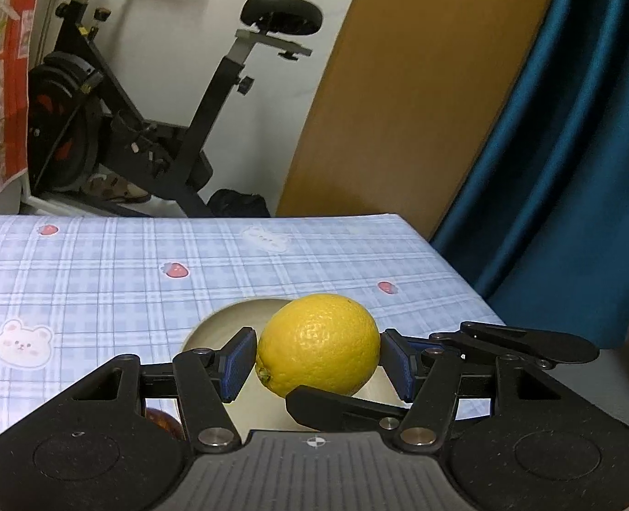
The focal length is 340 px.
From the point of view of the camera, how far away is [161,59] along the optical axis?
98.3 centimetres

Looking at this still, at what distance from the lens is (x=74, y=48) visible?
696 millimetres

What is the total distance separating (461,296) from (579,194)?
0.246 meters

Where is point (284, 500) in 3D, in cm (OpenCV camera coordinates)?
(-0.5, 3.6, 4.2)

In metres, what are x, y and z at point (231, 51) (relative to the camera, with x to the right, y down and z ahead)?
(-0.213, -0.517, 0.744)

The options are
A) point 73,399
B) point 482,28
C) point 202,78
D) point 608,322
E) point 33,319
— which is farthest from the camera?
point 202,78

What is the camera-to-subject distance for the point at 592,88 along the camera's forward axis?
35.8 cm

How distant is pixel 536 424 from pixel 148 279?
1.136 ft

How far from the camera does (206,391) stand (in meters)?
0.078

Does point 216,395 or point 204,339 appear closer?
point 216,395

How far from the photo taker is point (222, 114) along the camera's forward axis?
1.115 meters

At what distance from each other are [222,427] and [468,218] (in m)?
0.656

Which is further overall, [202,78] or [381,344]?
[202,78]

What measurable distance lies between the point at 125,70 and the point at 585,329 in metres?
1.492

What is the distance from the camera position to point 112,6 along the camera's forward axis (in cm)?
83.7

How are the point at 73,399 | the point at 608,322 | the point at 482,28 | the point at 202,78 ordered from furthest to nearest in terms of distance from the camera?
the point at 202,78 → the point at 482,28 → the point at 608,322 → the point at 73,399

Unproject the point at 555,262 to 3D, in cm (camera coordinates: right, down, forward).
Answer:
(37.5, 1.1, 44.1)

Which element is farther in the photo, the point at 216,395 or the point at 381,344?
the point at 381,344

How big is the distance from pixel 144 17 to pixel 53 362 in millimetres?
1204

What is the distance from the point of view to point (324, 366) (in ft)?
0.439

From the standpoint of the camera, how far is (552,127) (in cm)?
46.2

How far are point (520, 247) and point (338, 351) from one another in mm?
530

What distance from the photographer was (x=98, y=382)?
7.7cm
